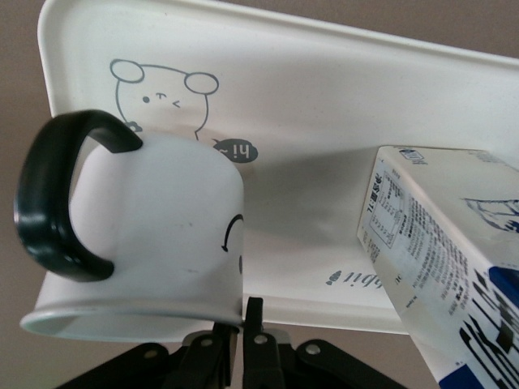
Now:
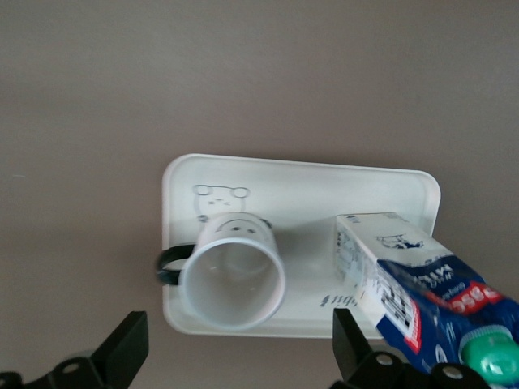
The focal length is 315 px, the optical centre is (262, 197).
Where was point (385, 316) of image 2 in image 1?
[466, 368]
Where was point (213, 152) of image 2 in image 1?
out of view
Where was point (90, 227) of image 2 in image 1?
out of view
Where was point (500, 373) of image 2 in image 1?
out of view
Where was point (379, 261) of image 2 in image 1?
[498, 271]
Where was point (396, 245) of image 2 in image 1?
[511, 225]
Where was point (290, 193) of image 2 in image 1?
[299, 93]
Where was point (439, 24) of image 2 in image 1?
out of view
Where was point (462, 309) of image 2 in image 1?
out of view
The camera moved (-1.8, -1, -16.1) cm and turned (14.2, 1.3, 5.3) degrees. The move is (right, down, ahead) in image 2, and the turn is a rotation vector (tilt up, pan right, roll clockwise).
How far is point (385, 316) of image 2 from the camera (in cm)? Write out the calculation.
Same point in image 1: (466, 368)
Lens distortion: small
Corrected for the turn = (466, 368) rotated by (-14.2, -1.3, -5.3) degrees = (513, 458)
Shift in y = 458 - 316 = 142 px
Pixels from centre = 458 - 197 = 261 px
Depth = (focal length * move down - pixels from centre * move ahead) / shift = (315 * (-1) - 261 * (-16.1)) / 142 = (-315 - (-4202.1)) / 142 = 3887.1 / 142 = 27.4 cm
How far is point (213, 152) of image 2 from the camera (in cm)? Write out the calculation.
Same point in image 1: out of view, so can't triangulate
Estimated depth ≈ 33.6 cm
